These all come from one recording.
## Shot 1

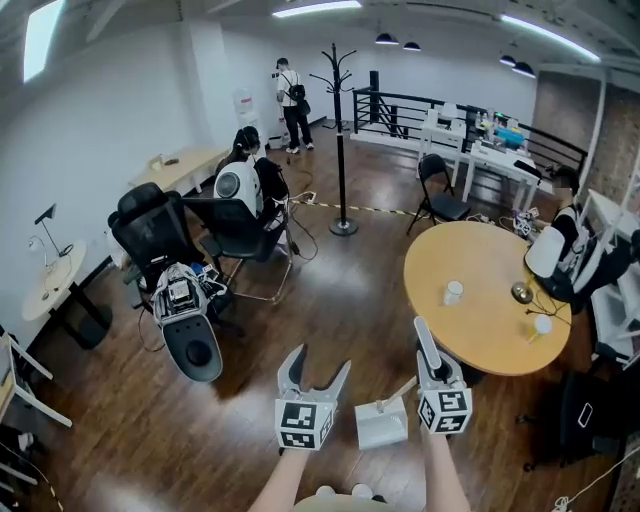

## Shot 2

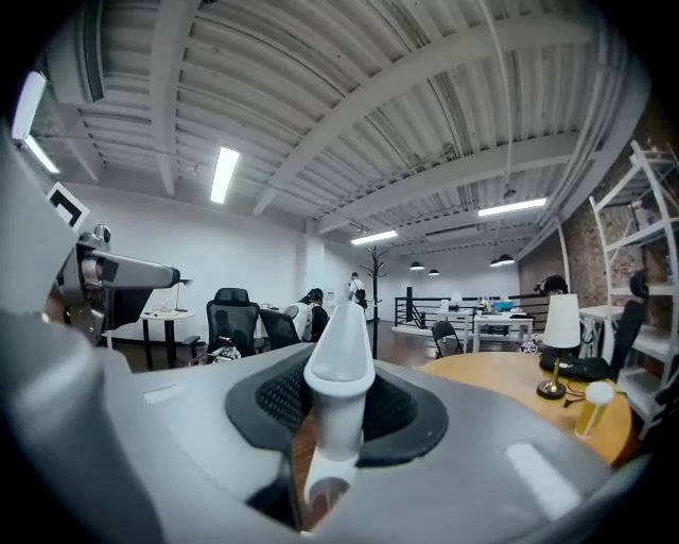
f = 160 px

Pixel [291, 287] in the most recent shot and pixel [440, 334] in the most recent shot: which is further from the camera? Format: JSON {"estimate": "pixel [291, 287] in the most recent shot"}
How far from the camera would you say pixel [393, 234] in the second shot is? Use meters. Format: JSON {"estimate_m": 3.25}
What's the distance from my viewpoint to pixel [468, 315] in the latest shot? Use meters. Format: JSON {"estimate_m": 2.28}
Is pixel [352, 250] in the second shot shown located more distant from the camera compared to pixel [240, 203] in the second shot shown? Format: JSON {"estimate": true}
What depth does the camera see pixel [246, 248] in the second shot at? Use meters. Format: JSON {"estimate_m": 2.95}
